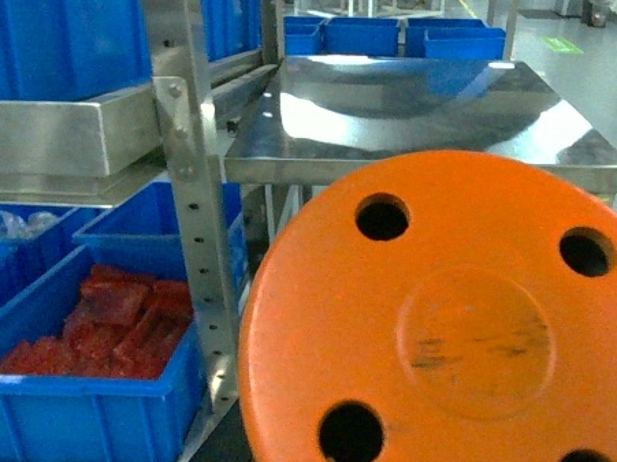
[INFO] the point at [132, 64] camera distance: 79 centimetres
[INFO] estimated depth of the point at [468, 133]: 83 centimetres
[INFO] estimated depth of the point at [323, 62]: 125 centimetres
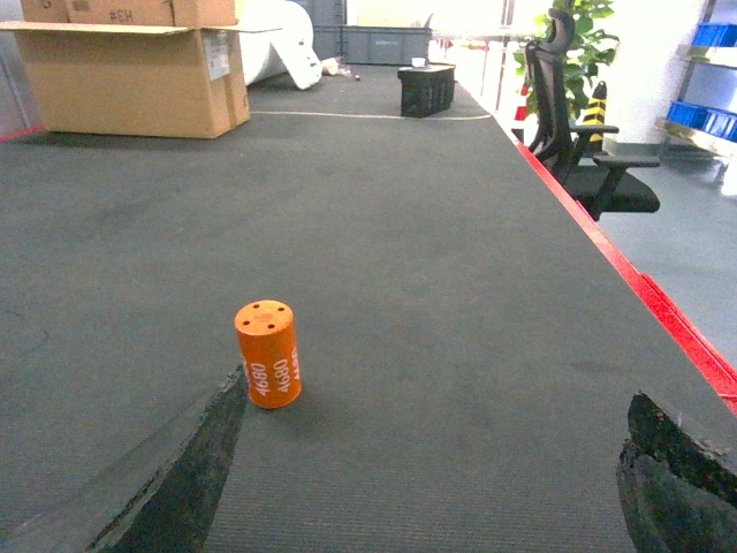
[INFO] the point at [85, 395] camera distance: 39 centimetres
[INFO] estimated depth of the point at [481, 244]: 68 centimetres
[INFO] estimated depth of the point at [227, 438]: 9 centimetres
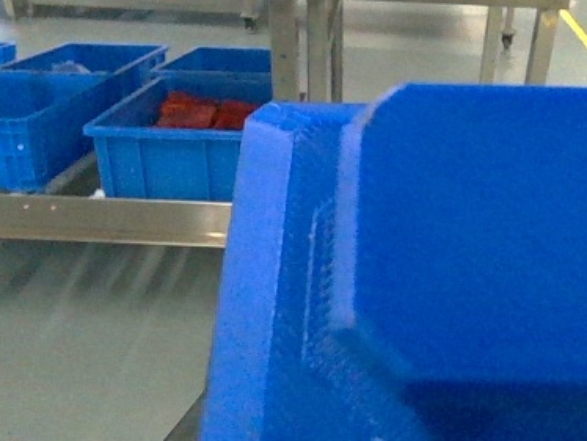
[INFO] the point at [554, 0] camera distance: 120 centimetres
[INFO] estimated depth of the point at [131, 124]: 153 centimetres
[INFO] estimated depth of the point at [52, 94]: 180 centimetres
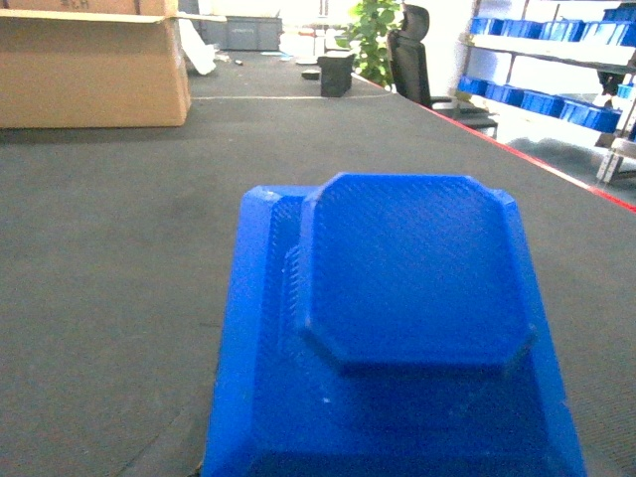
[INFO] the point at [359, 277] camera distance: 6 centimetres
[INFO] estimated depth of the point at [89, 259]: 50 centimetres
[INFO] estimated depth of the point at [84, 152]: 84 centimetres
